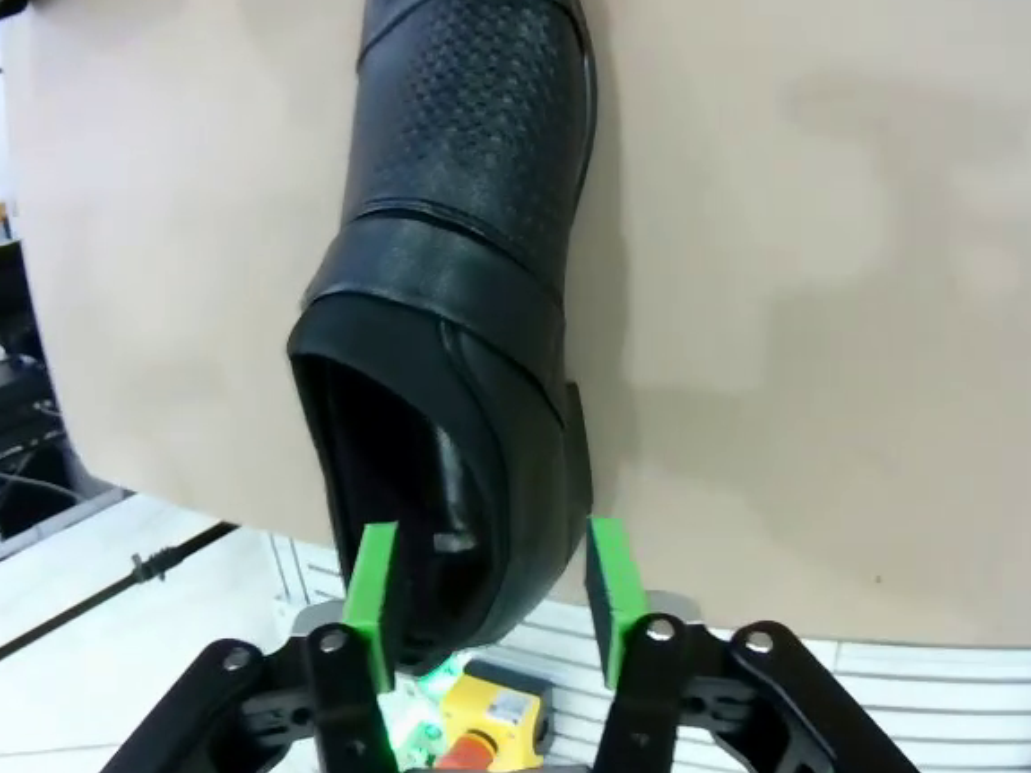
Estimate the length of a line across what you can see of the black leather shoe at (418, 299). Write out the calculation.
Real span ~ 7.1 cm
Endpoints: (306, 298), (562, 301)
Span in the image = sqrt((562 - 306)**2 + (301 - 298)**2) = 256 px
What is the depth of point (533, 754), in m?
0.46
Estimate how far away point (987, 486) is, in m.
0.17
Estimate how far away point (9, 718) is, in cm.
53.1
